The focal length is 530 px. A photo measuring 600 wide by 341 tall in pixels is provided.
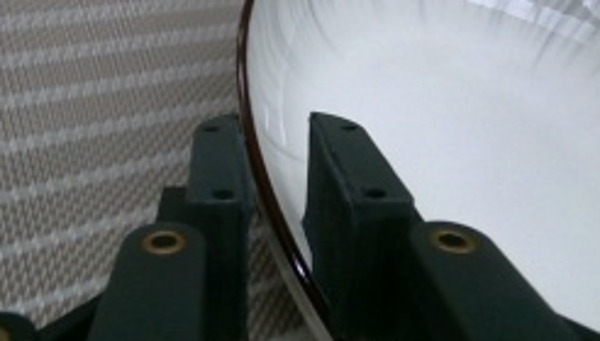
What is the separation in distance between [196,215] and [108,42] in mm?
92

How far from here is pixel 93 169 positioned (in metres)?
0.128

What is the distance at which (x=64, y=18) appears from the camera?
143mm

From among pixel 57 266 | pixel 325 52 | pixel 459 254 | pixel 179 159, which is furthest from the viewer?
pixel 325 52

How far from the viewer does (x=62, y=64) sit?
0.449 feet

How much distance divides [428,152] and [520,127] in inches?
1.52

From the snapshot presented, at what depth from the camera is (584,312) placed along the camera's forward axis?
0.162 m

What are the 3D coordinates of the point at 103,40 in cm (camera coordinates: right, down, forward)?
(-5.7, -3.8, 14.5)

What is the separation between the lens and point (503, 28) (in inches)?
7.69

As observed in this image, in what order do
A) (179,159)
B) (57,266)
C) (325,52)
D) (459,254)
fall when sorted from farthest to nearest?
(325,52) > (179,159) > (57,266) > (459,254)

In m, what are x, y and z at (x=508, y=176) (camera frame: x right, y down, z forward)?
(0.065, 0.001, 0.178)

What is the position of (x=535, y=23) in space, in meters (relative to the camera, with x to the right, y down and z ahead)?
(0.083, -0.053, 0.196)

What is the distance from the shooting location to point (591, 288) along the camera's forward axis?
0.171 m

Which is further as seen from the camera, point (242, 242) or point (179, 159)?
point (179, 159)

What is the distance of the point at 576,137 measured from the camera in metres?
0.193

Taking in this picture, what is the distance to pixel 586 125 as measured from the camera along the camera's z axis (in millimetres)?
194

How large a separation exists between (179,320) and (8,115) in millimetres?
96

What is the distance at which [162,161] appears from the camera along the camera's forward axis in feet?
0.447

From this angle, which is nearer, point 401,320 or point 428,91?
point 401,320

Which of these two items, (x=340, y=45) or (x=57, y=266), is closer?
(x=57, y=266)

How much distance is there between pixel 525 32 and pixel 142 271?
17.7cm

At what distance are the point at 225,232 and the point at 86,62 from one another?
90 millimetres

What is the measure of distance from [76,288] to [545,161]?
0.150m
